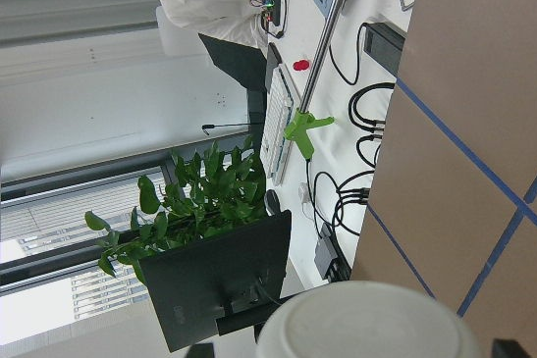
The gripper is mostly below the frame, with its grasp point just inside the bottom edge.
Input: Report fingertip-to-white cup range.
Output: 1.2 centimetres
